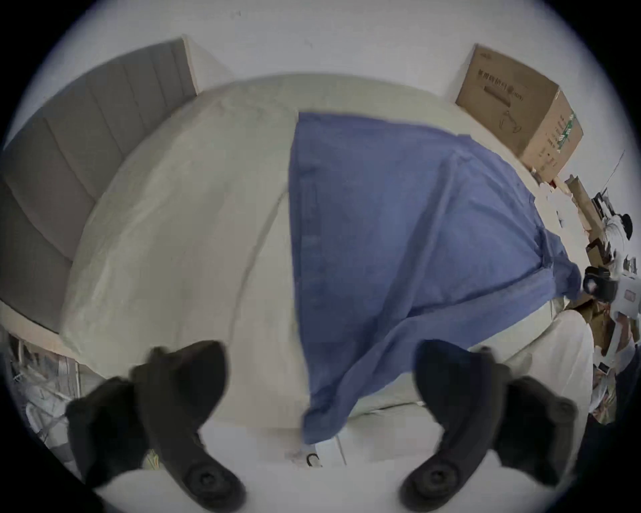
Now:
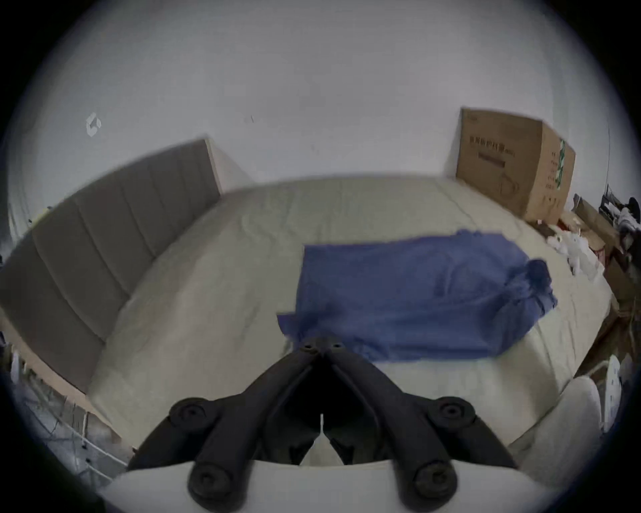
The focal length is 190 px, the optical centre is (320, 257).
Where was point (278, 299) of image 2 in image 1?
[269, 153]
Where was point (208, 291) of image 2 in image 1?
[184, 160]
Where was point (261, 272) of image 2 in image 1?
[248, 135]
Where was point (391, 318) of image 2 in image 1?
[400, 177]
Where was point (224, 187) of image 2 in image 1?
[201, 85]
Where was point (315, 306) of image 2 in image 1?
[314, 158]
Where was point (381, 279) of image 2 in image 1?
[385, 145]
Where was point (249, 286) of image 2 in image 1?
[233, 147]
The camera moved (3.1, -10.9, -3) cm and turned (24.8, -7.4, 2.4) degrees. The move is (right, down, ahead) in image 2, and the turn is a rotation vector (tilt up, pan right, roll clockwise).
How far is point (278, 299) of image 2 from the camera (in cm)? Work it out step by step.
Match in image 1: (269, 153)
Lens distortion: too large to triangulate
Depth ≈ 33.9 cm
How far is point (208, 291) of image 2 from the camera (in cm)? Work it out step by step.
Match in image 1: (184, 160)
Lens distortion: too large to triangulate
Depth ≈ 36.7 cm
